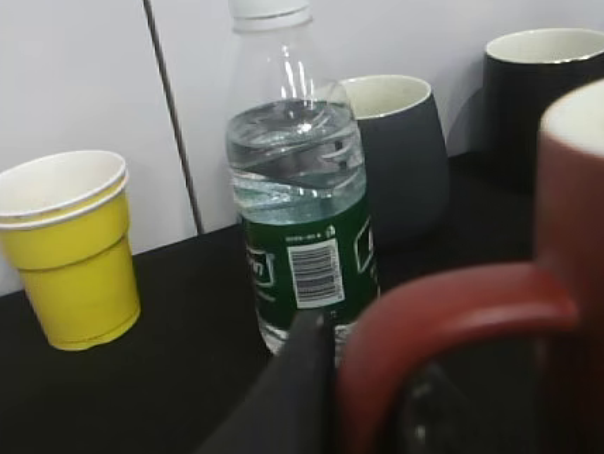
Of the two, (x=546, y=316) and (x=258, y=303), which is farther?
(x=258, y=303)

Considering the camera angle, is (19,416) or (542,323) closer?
(542,323)

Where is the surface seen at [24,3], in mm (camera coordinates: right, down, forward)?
(-148, -119, 372)

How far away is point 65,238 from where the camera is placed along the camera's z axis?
13.06 inches

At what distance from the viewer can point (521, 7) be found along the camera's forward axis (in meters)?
0.488

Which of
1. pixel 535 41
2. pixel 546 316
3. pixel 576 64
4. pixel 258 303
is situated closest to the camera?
pixel 546 316

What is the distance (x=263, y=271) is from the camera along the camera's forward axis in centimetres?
29.7

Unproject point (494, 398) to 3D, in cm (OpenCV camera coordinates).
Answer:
(7.8, 6.9, 28.2)

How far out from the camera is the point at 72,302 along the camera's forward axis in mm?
350

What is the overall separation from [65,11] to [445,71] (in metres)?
0.253

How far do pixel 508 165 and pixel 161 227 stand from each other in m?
0.226

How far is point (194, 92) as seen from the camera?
42.2 centimetres

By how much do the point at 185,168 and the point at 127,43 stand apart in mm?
85

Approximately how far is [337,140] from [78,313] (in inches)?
6.49

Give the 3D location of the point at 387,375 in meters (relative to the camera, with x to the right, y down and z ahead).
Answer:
(0.010, 0.018, 0.083)

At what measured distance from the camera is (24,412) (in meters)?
0.325

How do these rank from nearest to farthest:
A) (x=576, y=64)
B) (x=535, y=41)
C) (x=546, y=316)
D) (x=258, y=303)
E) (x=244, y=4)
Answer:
(x=546, y=316) → (x=244, y=4) → (x=258, y=303) → (x=576, y=64) → (x=535, y=41)

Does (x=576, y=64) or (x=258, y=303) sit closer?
(x=258, y=303)

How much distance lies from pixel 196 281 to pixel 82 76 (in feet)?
0.436

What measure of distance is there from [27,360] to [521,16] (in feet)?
1.283

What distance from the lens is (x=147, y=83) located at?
410 millimetres

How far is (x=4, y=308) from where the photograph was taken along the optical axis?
410 millimetres

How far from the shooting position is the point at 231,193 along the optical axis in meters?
0.455
